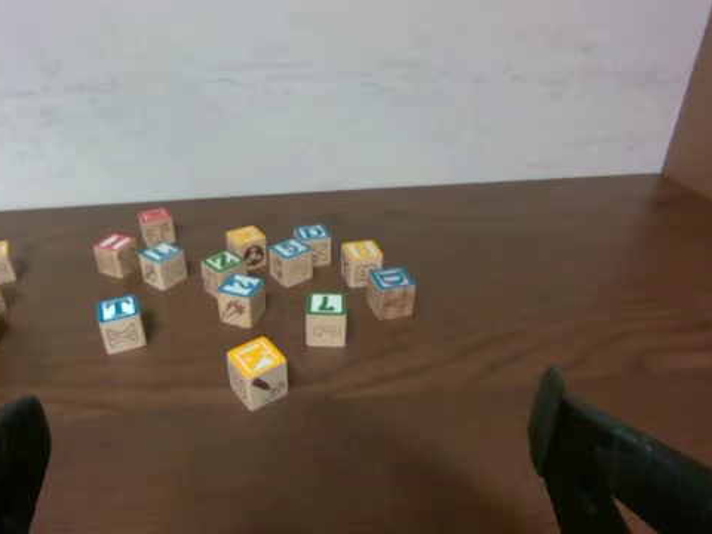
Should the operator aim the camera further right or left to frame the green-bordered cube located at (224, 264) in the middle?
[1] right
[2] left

[2]

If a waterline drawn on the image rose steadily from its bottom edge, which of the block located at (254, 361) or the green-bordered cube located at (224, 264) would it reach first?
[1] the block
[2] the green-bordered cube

[1]

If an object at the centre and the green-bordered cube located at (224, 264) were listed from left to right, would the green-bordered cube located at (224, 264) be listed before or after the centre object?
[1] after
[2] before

[2]

